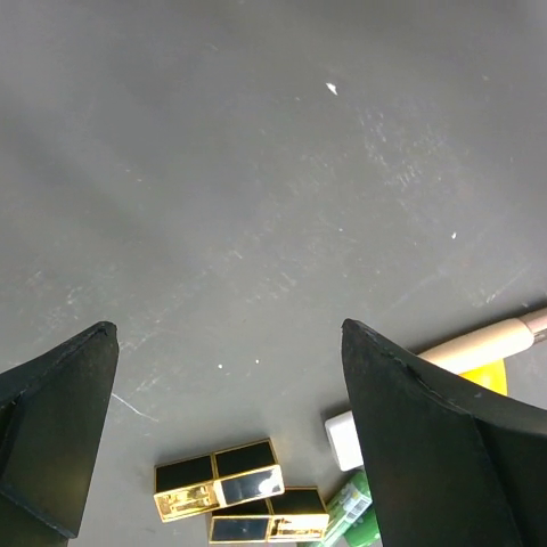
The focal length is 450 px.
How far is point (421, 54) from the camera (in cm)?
20.9
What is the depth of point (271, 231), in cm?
23.0
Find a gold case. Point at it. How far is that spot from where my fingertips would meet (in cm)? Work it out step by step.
Where the fingertips would meet: at (227, 331), depth ≈ 14.9 cm
Gold case: at (243, 473), depth ≈ 25.6 cm
Ahead = object depth - fingertip depth = 25.6 - 14.9 = 10.7 cm
Right of the fingertips ≈ 1.0 cm
Down from the fingertips ≈ 9.6 cm
Total distance = sqrt(ahead^2 + right^2 + down^2) = sqrt(10.7^2 + 1.0^2 + 9.6^2) = 14.4 cm
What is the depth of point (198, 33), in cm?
19.4
